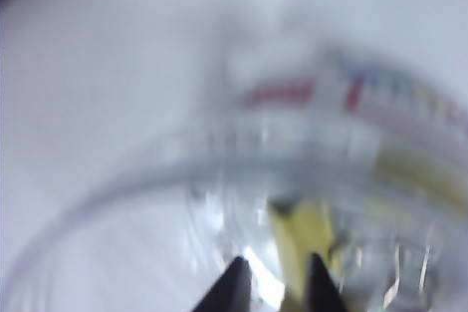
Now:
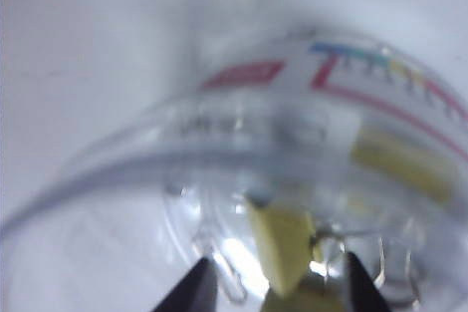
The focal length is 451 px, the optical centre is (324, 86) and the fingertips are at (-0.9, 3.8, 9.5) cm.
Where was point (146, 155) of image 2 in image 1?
[179, 165]
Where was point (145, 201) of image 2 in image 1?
[172, 210]
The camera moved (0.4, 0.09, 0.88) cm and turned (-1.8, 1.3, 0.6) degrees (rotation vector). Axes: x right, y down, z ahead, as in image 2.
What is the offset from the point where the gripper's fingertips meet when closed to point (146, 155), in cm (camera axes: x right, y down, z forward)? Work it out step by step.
Match in image 1: (179, 165)
Lens distortion: small
Without the rotation = (179, 165) rotated by (1.8, -1.3, -0.6) degrees = (169, 153)
Shift in x = 169 - 146 = 23 px
Pixels from centre = 169 - 324 = -155 px
Depth = (focal length * move right - pixels from centre * move ahead) / shift = (451 * 0.4 - (-155) * 0.88) / 23 = (180.4 - (-136.4)) / 23 = 316.8 / 23 = 13.8 cm
Right of the camera = (x - centre x) * depth / focal length = (146 - 324) * 13.8 / 451 = -5.4 cm
Down from the camera = (y - centre y) * depth / focal length = (155 - 86) * 13.8 / 451 = 2.1 cm
From the fingertips = (right, down, depth) - fingertips = (-5.4, 2.1, 13.8) - (-0.9, 3.8, 9.5) = (-4.5, -1.7, 4.3) cm
If I closed now, would that point be between the fingertips? no
